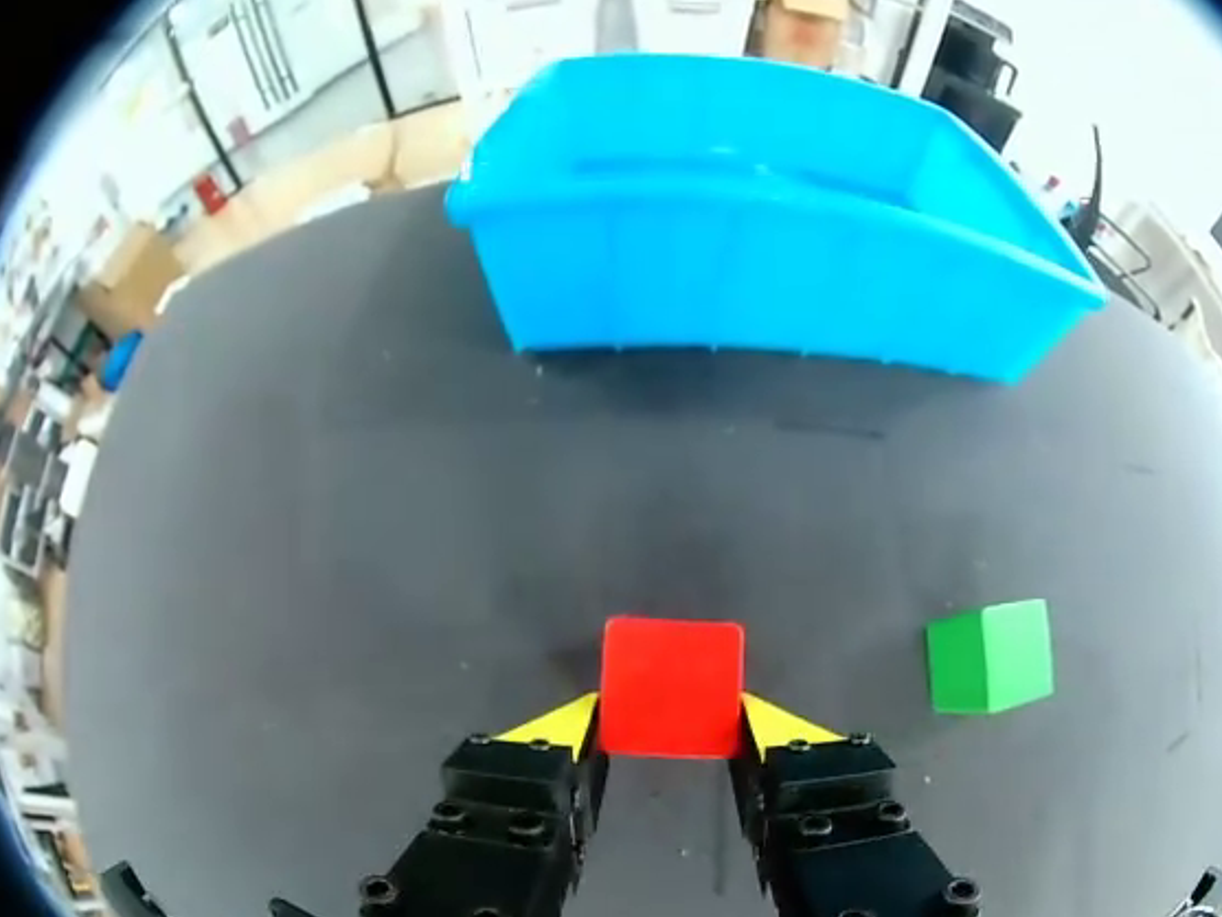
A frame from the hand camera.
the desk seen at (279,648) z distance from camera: 11.6 cm
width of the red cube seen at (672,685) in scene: 3.2 cm
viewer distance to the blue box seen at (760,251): 11.4 cm
